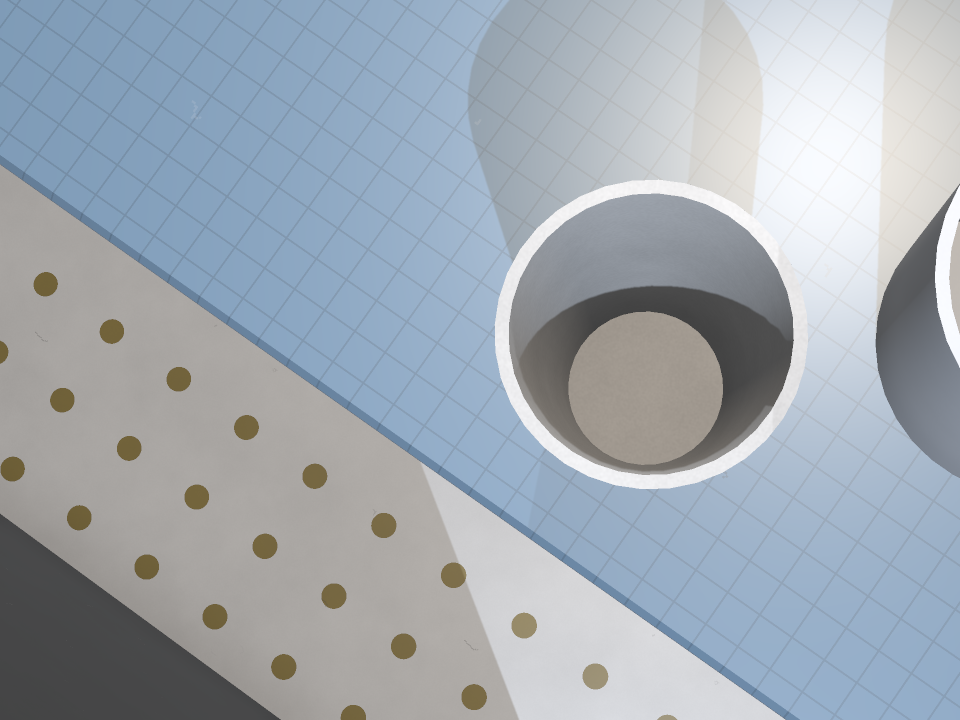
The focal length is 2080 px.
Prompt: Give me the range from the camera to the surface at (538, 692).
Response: 1.270 meters.

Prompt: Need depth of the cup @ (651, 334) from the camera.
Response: 0.547 meters.

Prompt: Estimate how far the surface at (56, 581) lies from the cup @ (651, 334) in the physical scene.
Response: 0.732 meters.

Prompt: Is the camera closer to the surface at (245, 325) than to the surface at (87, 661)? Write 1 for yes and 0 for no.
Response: 1

